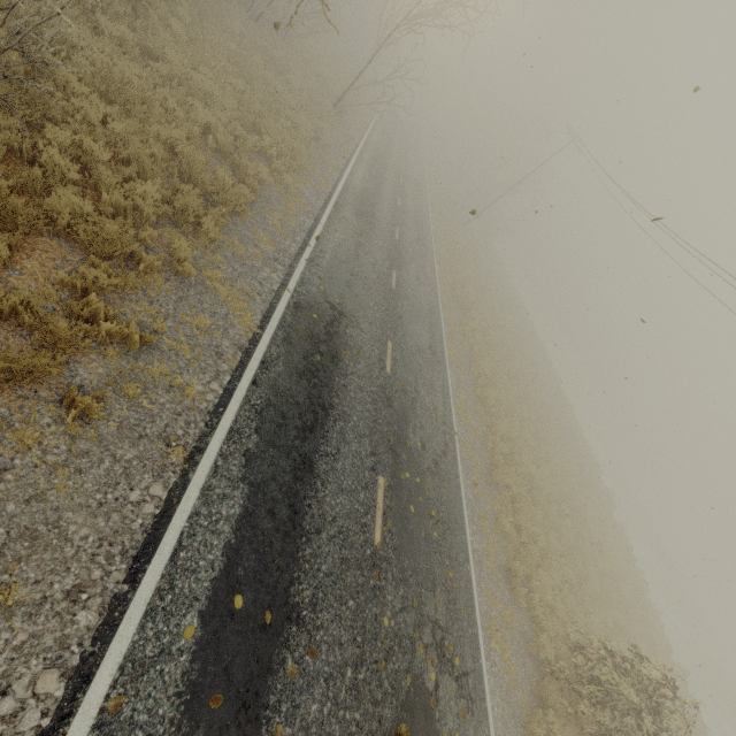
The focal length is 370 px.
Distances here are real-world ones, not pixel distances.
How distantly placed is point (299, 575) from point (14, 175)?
7.76 m

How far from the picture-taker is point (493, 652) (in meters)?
8.57

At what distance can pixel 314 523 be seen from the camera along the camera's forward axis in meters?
6.29

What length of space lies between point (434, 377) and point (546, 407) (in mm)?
15481

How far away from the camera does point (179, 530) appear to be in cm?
480

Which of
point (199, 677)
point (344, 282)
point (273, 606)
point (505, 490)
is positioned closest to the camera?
point (199, 677)

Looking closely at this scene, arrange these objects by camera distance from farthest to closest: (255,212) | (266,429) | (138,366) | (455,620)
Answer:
(255,212)
(455,620)
(266,429)
(138,366)

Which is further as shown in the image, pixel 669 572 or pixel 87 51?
pixel 669 572

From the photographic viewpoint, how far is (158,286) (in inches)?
260

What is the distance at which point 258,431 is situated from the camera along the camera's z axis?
6.45m

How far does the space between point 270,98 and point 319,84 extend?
398 inches

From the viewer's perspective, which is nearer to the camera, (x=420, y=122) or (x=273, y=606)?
(x=273, y=606)

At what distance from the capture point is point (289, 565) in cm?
559

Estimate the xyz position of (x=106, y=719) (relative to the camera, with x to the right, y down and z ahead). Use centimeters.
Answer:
(-250, 336, 352)

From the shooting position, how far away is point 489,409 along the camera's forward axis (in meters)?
16.7

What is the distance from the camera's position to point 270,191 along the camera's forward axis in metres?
11.6

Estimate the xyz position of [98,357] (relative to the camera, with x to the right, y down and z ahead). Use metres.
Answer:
(-3.86, -0.16, 5.27)

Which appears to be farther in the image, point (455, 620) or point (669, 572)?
point (669, 572)

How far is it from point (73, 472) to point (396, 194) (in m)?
22.6

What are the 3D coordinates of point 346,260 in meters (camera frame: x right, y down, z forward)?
(-0.73, -3.70, 12.67)

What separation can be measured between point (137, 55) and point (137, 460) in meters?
10.6

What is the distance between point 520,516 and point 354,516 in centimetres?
831
